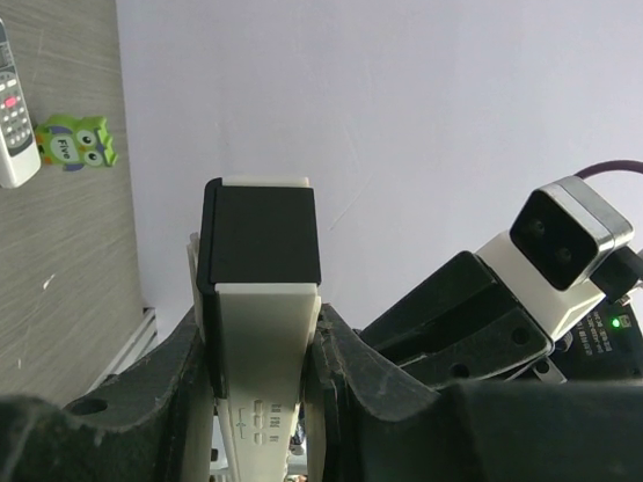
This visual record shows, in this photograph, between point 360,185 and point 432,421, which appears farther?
point 360,185

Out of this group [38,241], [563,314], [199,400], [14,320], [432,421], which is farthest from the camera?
[38,241]

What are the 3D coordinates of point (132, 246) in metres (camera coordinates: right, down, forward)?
(-0.289, 0.008, 0.743)

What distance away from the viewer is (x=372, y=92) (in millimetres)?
779

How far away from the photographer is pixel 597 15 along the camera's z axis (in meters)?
0.775

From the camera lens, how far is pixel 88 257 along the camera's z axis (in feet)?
1.901

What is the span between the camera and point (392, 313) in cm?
25.1

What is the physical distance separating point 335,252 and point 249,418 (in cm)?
70.2

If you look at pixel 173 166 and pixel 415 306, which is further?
pixel 173 166

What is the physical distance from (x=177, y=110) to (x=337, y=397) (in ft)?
2.481

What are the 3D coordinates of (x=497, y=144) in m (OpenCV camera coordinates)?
(0.273, -0.151, 0.808)

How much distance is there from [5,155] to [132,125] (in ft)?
1.288

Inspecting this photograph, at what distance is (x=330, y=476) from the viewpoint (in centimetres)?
8.1

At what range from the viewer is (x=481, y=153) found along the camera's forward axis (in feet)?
2.656

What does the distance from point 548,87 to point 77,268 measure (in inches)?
28.35

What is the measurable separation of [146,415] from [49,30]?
55.8cm

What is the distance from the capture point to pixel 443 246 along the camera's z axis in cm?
83.9

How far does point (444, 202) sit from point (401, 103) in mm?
171

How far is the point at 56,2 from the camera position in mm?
508

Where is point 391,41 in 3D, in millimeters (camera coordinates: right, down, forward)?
(103, -300, 764)

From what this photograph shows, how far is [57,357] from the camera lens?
0.495 metres

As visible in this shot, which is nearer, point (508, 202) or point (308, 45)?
point (308, 45)

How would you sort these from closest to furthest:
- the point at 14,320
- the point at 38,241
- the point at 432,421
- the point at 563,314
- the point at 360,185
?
the point at 432,421 < the point at 563,314 < the point at 14,320 < the point at 38,241 < the point at 360,185
